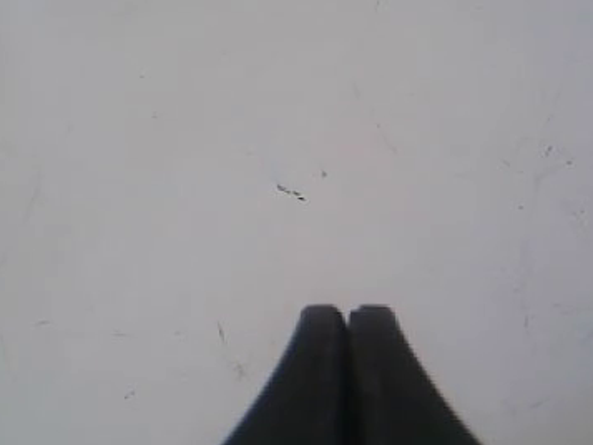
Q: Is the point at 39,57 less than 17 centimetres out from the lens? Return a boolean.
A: False
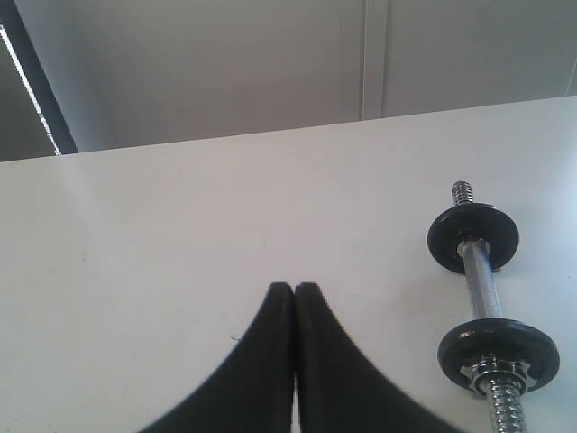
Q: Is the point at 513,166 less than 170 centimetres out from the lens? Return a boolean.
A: True
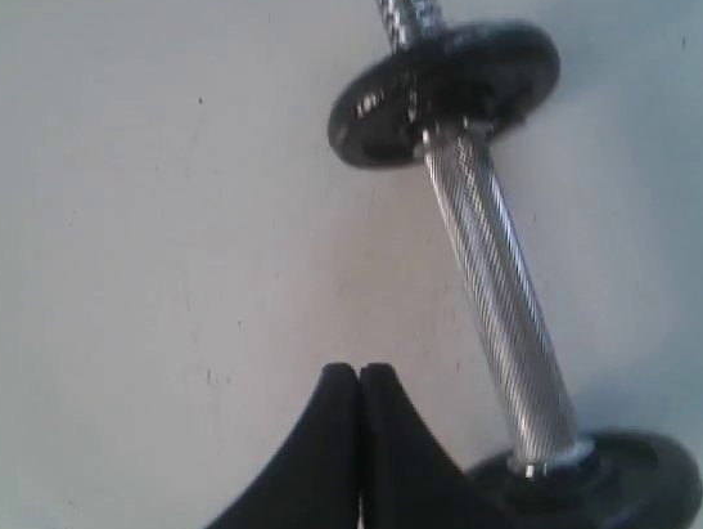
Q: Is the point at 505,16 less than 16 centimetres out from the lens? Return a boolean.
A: False
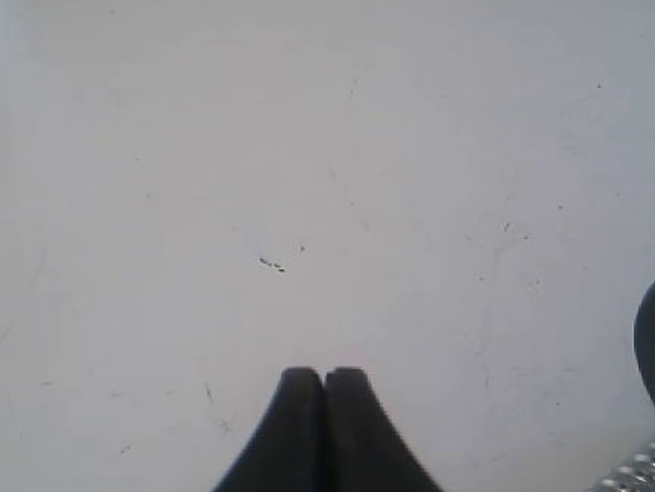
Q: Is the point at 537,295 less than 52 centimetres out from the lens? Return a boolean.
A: True
